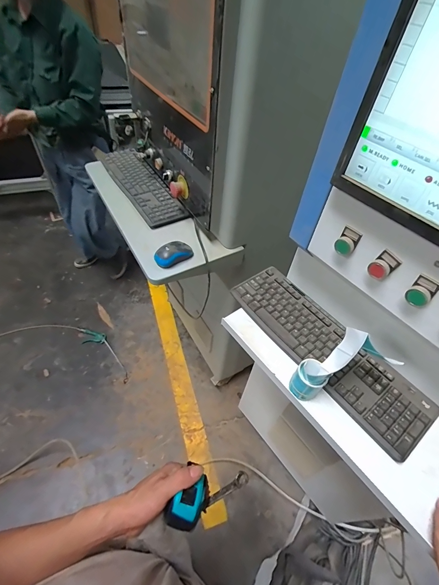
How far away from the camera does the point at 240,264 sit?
828mm

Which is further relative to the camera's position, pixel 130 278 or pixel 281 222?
pixel 130 278

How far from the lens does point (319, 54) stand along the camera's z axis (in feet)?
1.732

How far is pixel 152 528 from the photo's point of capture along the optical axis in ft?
1.346

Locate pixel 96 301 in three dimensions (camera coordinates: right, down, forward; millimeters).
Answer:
(-837, 63, 2001)

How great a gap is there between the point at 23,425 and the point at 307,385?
1575 mm

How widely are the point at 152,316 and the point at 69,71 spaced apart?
1.289 metres

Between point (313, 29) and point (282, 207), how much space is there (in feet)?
1.089

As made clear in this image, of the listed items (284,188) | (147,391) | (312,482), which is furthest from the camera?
(147,391)

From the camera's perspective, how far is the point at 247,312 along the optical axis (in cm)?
65.2

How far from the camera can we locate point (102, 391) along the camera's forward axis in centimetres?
157.9

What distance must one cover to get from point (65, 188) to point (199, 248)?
1305 millimetres

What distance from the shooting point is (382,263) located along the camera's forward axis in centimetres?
44.9

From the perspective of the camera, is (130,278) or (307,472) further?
(130,278)

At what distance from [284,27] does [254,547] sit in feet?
5.412

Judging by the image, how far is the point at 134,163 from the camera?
100.9cm

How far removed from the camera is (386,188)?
0.390 meters

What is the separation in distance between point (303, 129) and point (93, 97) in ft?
3.498

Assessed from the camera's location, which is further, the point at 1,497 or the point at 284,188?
the point at 1,497

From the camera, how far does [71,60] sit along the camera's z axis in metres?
1.159

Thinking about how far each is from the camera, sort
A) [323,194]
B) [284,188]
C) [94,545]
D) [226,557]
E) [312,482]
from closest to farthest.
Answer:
[94,545], [323,194], [284,188], [226,557], [312,482]

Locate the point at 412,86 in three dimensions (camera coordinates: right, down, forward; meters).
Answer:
(0.212, -0.227, 0.324)

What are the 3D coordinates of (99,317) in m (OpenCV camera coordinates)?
(-0.737, 0.153, 1.812)
